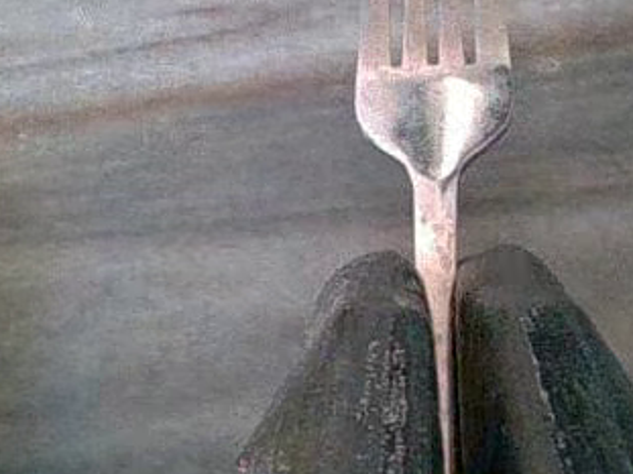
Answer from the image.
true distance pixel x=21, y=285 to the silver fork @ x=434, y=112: 70 mm
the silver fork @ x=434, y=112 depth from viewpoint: 126 mm
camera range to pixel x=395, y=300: 89 mm
